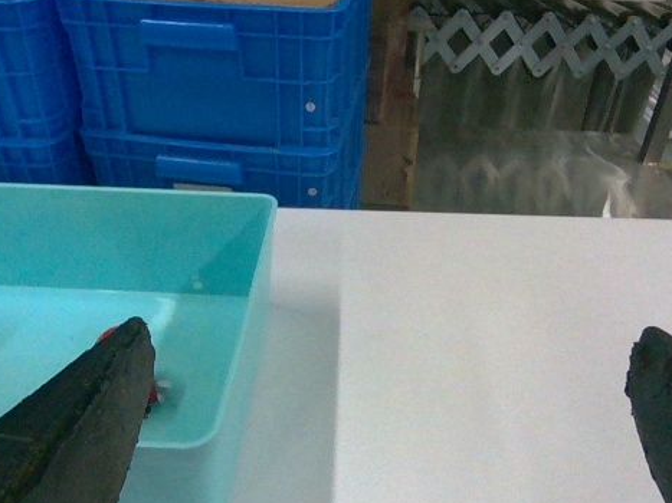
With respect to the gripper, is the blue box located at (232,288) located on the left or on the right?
Left, that's it.
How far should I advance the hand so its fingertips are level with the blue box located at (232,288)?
316 millimetres forward.
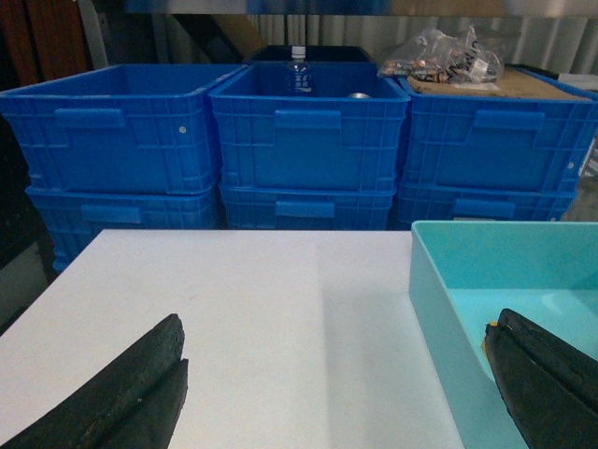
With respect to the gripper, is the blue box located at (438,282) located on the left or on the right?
Right, that's it.
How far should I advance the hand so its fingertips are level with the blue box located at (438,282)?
209 millimetres forward.
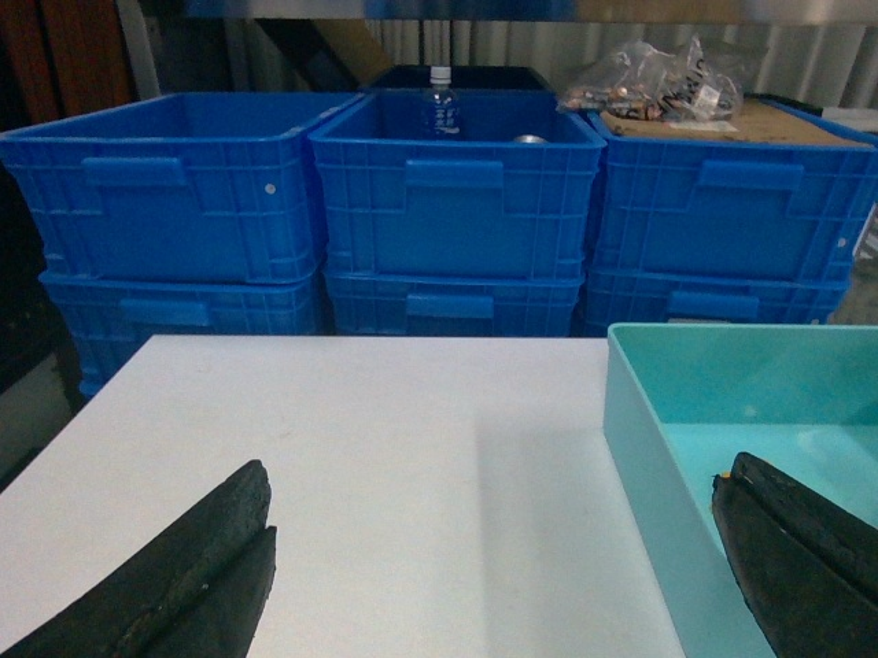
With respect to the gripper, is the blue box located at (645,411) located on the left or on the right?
Right, that's it.
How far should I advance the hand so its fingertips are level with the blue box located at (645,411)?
212 millimetres forward.
